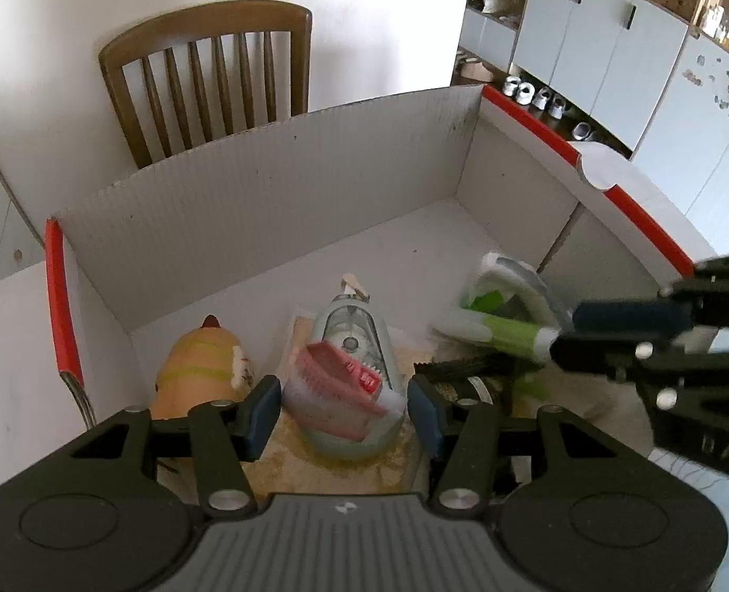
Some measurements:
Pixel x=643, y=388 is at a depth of 10.4 centimeters.
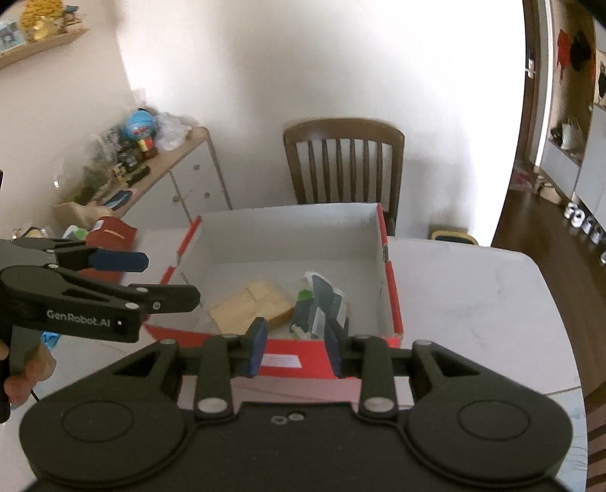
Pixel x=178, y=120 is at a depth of 100.4 centimeters.
